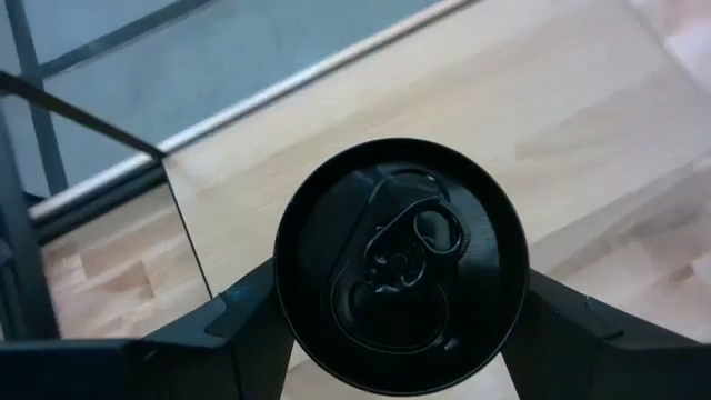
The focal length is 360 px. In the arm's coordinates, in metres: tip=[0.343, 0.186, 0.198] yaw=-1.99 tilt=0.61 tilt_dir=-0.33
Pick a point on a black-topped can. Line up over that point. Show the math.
Black-topped can: pixel (400, 265)
Where the gripper would land: (391, 265)
Error right in the image ≈ 0.002 m
Error up in the image ≈ -0.001 m
Image right, in the arm's axes = (cos(yaw), sin(yaw)) = (cos(-1.99), sin(-1.99)) = (-0.407, -0.913)
Image up, in the arm's axes = (-sin(yaw), cos(yaw)) = (0.913, -0.407)
Move = error right × image right + error up × image up = 0.002 × (-0.407, -0.913) + (-0.001) × (0.913, -0.407) = (-0.002, -0.001) m
New position = tip + move = (0.343, 0.186) + (-0.002, -0.001) = (0.341, 0.185) m
Distance to move = √((-0.002)² + (-0.001)²) = 0.002 m
Lined up before moving (within 0.02 m)? 0.002 < 0.02, so yes
